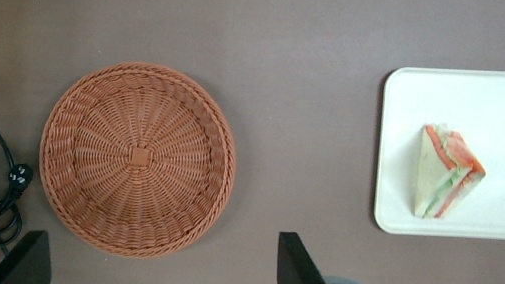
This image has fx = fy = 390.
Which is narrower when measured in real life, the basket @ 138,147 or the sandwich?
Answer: The sandwich.
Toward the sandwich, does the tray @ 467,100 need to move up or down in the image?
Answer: Down.
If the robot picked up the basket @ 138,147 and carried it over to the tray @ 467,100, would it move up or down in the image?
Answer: Up.
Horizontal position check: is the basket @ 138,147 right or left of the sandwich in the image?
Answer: Left.
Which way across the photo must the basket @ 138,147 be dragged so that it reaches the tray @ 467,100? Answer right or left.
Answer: Right.
